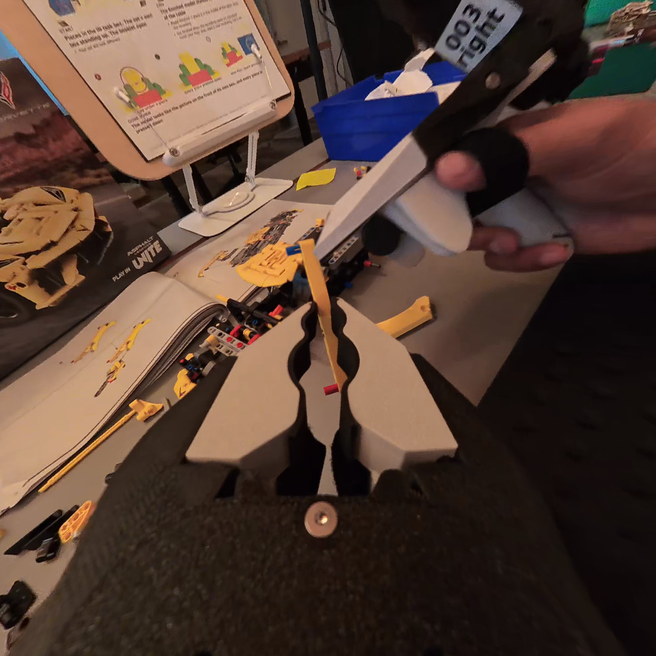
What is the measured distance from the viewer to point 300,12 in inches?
136.60

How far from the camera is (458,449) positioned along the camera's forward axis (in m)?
0.066

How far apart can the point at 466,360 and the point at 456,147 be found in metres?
0.151

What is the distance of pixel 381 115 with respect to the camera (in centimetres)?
47.4

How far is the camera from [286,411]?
0.245ft

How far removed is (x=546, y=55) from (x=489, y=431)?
177 mm

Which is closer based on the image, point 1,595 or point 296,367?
point 296,367

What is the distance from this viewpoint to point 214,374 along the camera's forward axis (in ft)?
0.286

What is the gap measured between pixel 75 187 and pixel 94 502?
1.288 feet

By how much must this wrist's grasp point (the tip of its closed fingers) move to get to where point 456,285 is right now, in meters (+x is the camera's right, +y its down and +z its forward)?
(0.128, -0.028, 0.121)

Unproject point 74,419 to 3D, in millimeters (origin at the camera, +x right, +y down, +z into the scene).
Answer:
(-252, 91, 274)

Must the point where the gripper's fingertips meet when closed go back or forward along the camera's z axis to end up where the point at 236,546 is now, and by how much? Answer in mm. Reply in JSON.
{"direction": "back", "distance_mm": 106}

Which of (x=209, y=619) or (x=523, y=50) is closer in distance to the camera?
(x=209, y=619)

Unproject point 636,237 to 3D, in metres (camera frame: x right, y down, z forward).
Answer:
(0.169, -0.050, 0.151)

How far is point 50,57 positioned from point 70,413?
16.72 inches

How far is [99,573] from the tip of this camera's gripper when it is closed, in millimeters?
126

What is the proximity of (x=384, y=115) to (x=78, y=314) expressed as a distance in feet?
1.900

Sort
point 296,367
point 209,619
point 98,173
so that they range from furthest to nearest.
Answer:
point 98,173, point 296,367, point 209,619

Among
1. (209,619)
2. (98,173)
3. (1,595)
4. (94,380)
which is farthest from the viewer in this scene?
(98,173)

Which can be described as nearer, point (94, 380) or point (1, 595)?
point (1, 595)

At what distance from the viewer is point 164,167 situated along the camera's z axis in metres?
0.408

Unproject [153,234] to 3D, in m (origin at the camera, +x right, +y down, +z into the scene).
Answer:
(-0.289, -0.156, 0.456)

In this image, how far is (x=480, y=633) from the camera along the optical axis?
0.038 m

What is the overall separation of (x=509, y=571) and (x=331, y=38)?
5.624 m

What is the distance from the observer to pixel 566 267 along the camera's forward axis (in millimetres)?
233

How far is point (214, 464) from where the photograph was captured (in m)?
0.063

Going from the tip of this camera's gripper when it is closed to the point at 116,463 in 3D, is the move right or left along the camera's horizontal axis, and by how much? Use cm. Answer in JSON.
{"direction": "left", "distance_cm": 17.9}
